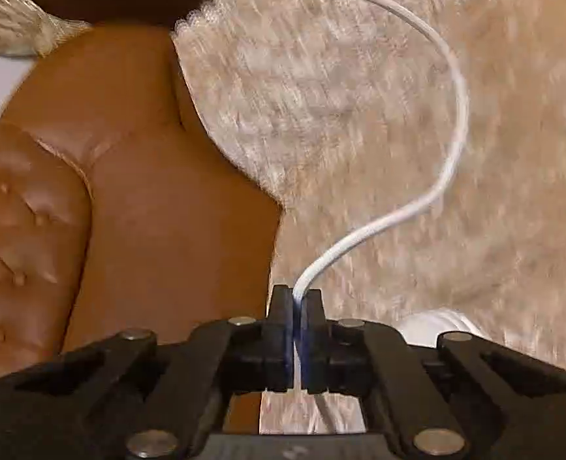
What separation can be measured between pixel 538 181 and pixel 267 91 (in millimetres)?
434

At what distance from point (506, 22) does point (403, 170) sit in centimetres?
17.1

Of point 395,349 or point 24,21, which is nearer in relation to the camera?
point 395,349

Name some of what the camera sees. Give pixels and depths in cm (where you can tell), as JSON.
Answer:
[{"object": "cream quilted fabric cover", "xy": [521, 100], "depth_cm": 32.9}, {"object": "thin white shoelace", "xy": [461, 101]}]

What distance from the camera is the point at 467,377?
0.077 m

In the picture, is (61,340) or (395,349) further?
(61,340)

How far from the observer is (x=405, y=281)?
395 millimetres

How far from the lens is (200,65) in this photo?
27.96 inches

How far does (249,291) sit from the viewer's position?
2.061 ft

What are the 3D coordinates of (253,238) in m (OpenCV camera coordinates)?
(-0.040, 0.011, 0.670)

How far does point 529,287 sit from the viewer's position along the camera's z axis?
0.277m

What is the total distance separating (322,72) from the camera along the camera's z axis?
23.76 inches

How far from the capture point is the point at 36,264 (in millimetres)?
625

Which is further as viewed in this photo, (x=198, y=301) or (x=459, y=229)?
(x=198, y=301)

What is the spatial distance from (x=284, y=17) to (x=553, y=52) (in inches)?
15.01

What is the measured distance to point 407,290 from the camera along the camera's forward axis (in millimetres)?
389

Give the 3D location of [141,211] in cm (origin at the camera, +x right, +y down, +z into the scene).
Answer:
(-20.2, -2.6, 67.9)

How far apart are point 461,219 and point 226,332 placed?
300 millimetres
